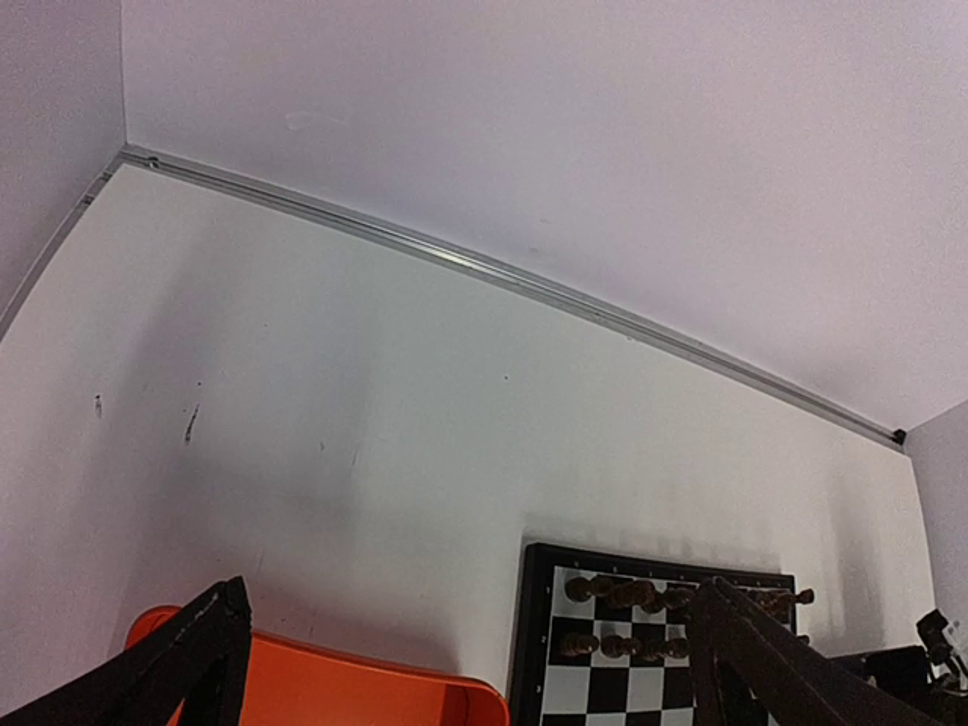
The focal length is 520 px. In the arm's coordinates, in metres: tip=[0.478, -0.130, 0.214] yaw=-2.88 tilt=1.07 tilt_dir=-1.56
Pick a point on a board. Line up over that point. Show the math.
Board: at (593, 688)
Where the gripper would land: (315, 633)
Offset right in the picture ≈ 0.170 m
Offset up in the picture ≈ -0.034 m
Picture right, in the arm's axes = (cos(yaw), sin(yaw)) = (cos(-2.88), sin(-2.88)) = (-0.966, -0.259)
Picture up, in the arm's axes = (-sin(yaw), cos(yaw)) = (0.259, -0.966)
Move = offset right · picture right + offset up · picture up = 0.170 · (-0.966, -0.259) + (-0.034) · (0.259, -0.966) = (-0.173, -0.011) m
New position = tip + move = (0.478, -0.130) + (-0.173, -0.011) = (0.305, -0.141) m
Length of the move = √((-0.173)² + (-0.011)²) = 0.173 m
Lined up to begin with (within 0.02 m)? 0.173 ≥ 0.02, so no
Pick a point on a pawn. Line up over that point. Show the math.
Pawn: at (577, 643)
Where the gripper would land: (315, 633)
Offset right in the picture ≈ 0.145 m
Offset up in the picture ≈ -0.003 m
Picture right, in the arm's axes = (cos(yaw), sin(yaw)) = (cos(-2.88), sin(-2.88)) = (-0.966, -0.259)
Picture up, in the arm's axes = (-sin(yaw), cos(yaw)) = (0.259, -0.966)
Move = offset right · picture right + offset up · picture up = 0.145 · (-0.966, -0.259) + (-0.003) · (0.259, -0.966) = (-0.141, -0.035) m
New position = tip + move = (0.478, -0.130) + (-0.141, -0.035) = (0.337, -0.165) m
Length of the move = √((-0.141)² + (-0.035)²) = 0.145 m
Lined up to begin with (within 0.02 m)? 0.145 ≥ 0.02, so no
